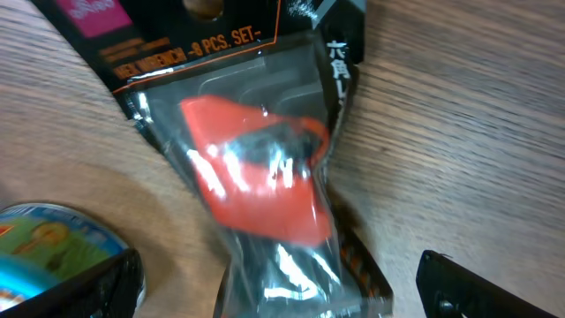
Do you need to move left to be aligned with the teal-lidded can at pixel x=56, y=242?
Yep

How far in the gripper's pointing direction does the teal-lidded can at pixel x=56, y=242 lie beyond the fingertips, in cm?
0.8cm

